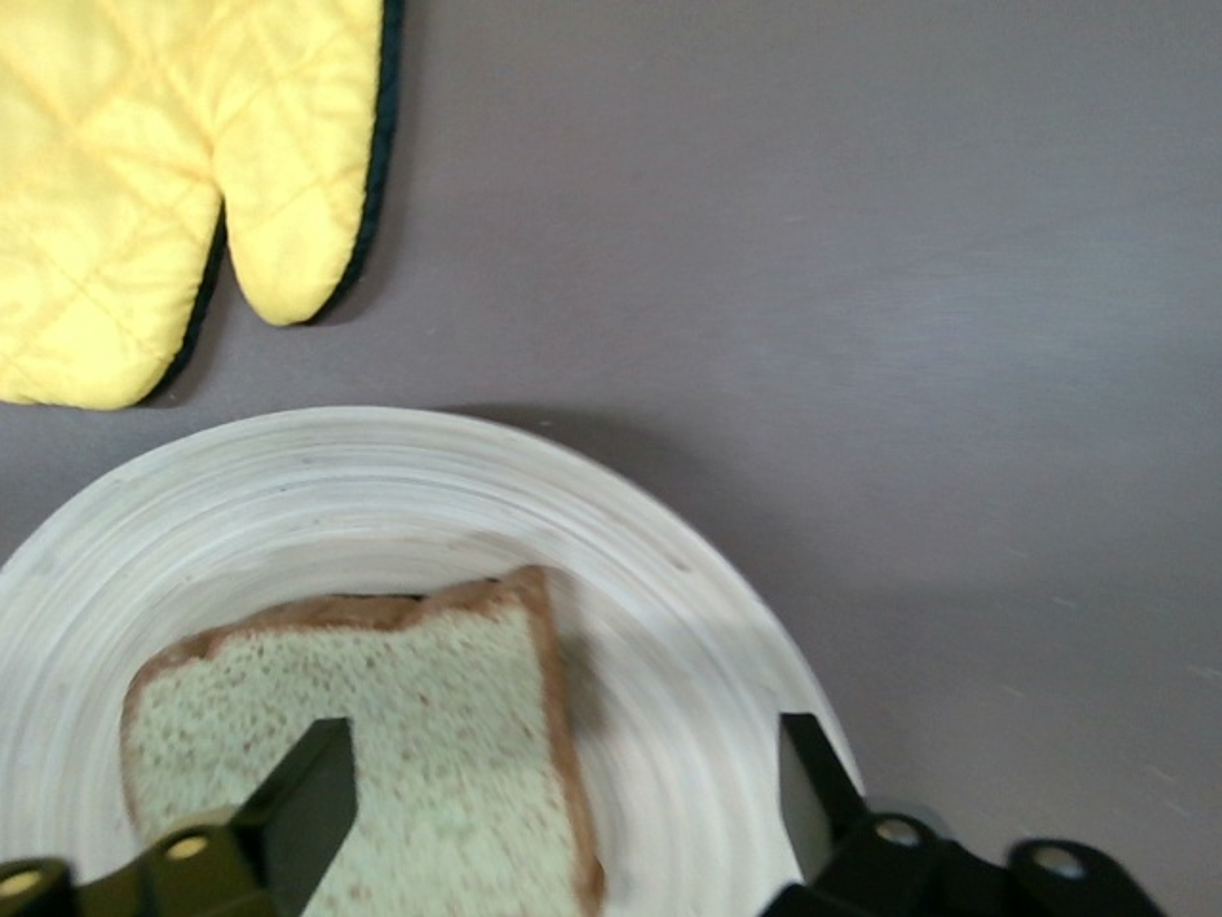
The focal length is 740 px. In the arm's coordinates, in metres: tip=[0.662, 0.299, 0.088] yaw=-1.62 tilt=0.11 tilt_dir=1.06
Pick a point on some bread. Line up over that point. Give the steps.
Bread: pixel (447, 682)
Where the gripper would land: (598, 644)
Error right in the picture ≈ -0.042 m
Error up in the picture ≈ -0.006 m
Picture right, in the arm's axes = (cos(yaw), sin(yaw)) = (cos(-1.62), sin(-1.62)) = (-0.049, -0.999)
Picture up, in the arm's axes = (-sin(yaw), cos(yaw)) = (0.999, -0.049)
Move = error right * picture right + error up * picture up = -0.042 * (-0.049, -0.999) + (-0.006) * (0.999, -0.049) = (-0.004, 0.042) m
Goal = tip + move = (0.662, 0.299) + (-0.004, 0.042) = (0.658, 0.341) m
Length of the move = sqrt((-0.004)^2 + 0.042^2) = 0.042 m
Lined up before moving (within 0.02 m)? 0.042 >= 0.02, so no
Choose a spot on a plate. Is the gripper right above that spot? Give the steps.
Plate: pixel (256, 514)
Where the gripper would land: (598, 644)
Error right in the picture ≈ -0.101 m
Error up in the picture ≈ 0.041 m
Picture right, in the arm's axes = (cos(yaw), sin(yaw)) = (cos(-1.62), sin(-1.62)) = (-0.049, -0.999)
Picture up, in the arm's axes = (-sin(yaw), cos(yaw)) = (0.999, -0.049)
Move = error right * picture right + error up * picture up = -0.101 * (-0.049, -0.999) + 0.041 * (0.999, -0.049) = (0.046, 0.099) m
Goal = tip + move = (0.662, 0.299) + (0.046, 0.099) = (0.708, 0.398) m
Length of the move = sqrt(0.046^2 + 0.099^2) = 0.109 m
Lined up (within 0.02 m)? 0.109 >= 0.02, so no
